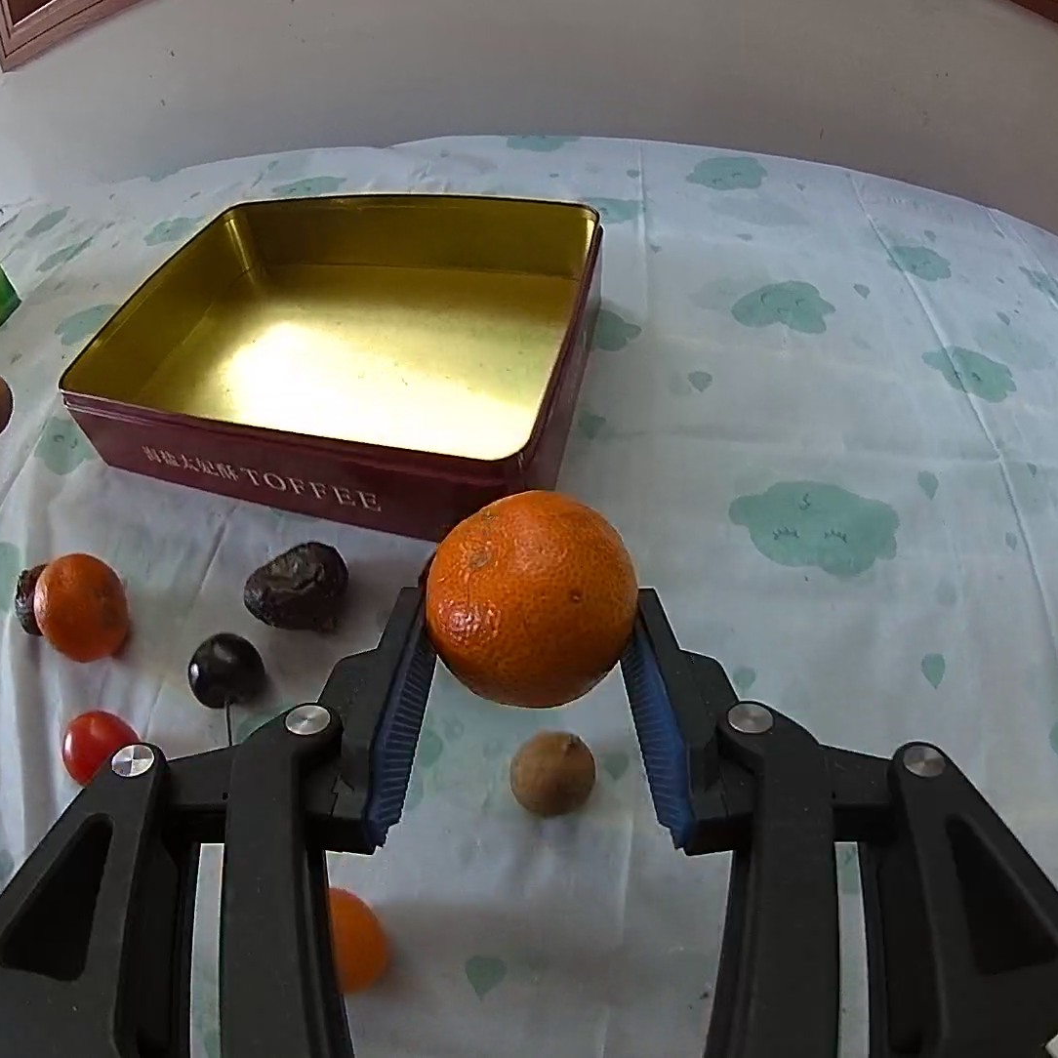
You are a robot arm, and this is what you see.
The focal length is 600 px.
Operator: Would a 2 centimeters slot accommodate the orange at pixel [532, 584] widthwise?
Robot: No
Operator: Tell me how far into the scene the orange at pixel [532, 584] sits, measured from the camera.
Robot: Looks like 9.6 centimeters.
